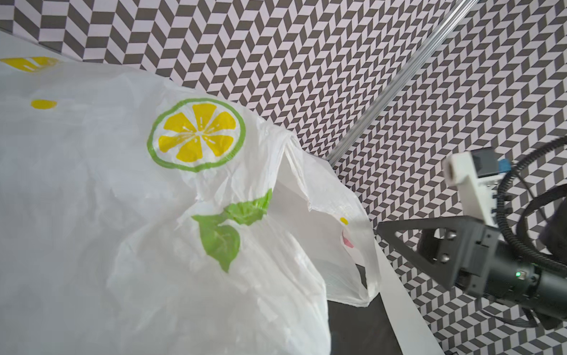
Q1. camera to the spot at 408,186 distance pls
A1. 78.0cm.

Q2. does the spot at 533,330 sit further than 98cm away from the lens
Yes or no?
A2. No.

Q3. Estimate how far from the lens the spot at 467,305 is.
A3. 57.8cm.

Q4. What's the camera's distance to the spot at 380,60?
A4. 77.1cm.

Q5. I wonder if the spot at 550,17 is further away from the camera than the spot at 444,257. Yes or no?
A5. Yes.

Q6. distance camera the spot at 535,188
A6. 53.1cm.

